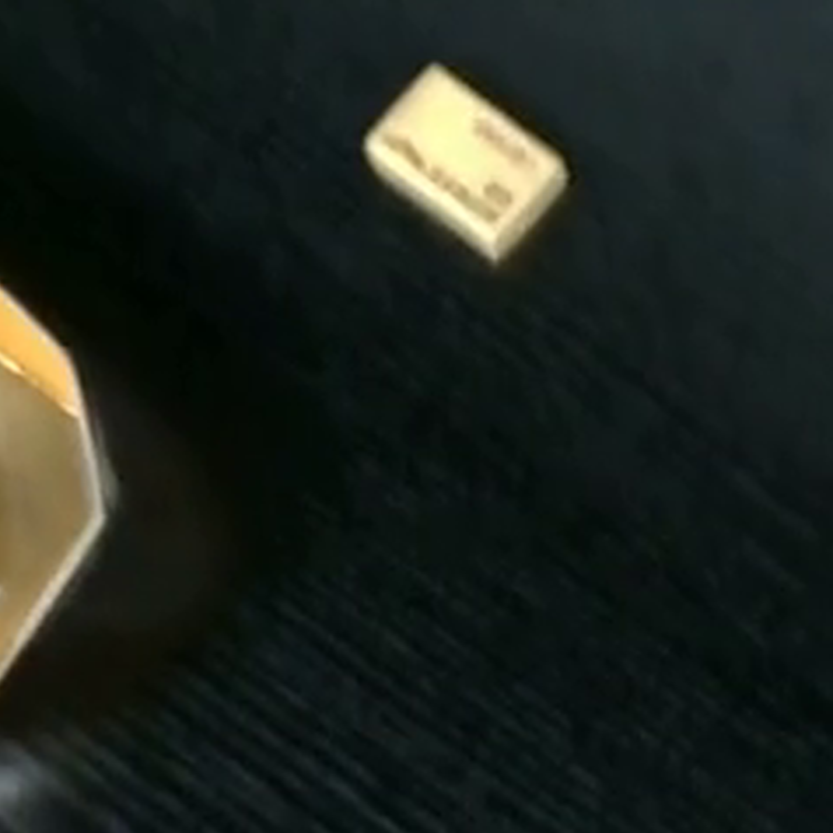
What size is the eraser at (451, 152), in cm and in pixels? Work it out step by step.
True size ≈ 3.8 cm
Edges: (393, 108), (541, 220)
Size in pixels = sqrt((541 - 393)^2 + (220 - 108)^2) = 186 px
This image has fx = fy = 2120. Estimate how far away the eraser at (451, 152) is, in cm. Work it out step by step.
Distance from the camera = focal length * true size / size in pixels = 2120 * 3.8 / 186 = 43.3 cm
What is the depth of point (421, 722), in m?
0.41
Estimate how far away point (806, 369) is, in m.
0.42
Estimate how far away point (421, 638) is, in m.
0.41
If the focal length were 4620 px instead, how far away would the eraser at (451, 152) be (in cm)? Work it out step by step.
Distance from the camera = focal length * true size / size in pixels = 4620 * 3.8 / 186 = 94.4 cm
